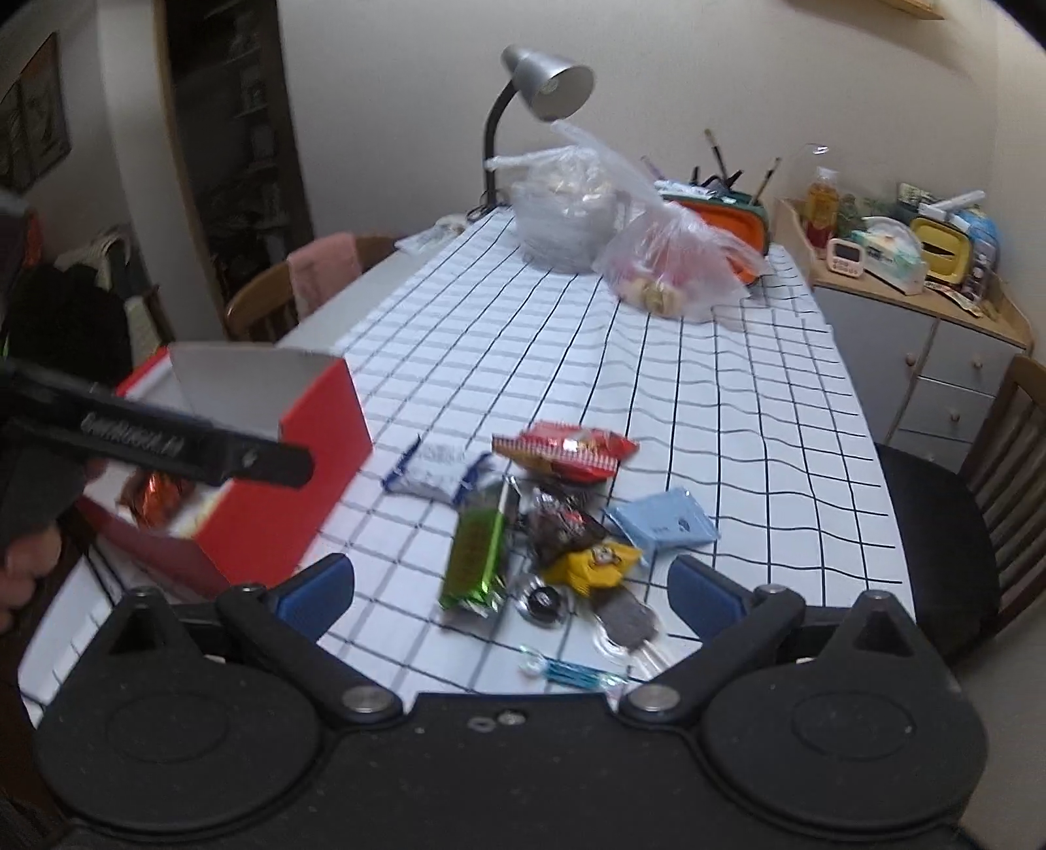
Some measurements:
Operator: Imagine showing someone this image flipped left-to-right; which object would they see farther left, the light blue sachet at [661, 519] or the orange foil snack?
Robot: the light blue sachet
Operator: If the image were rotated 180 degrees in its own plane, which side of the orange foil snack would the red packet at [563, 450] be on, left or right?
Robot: left
